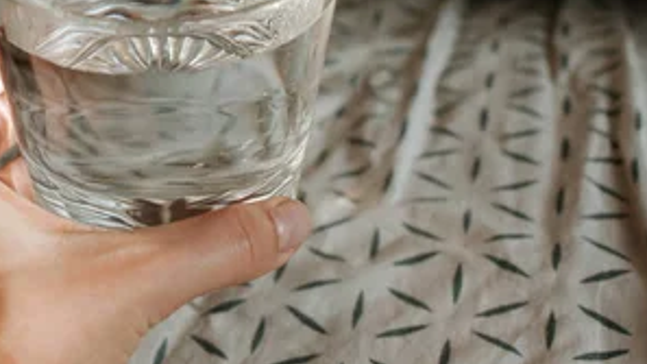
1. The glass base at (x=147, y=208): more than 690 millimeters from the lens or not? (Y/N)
N.
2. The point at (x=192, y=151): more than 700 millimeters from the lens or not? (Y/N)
N.
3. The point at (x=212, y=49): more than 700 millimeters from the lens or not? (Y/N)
N.
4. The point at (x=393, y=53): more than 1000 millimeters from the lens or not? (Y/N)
N.
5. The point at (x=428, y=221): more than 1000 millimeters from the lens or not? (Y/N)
N.
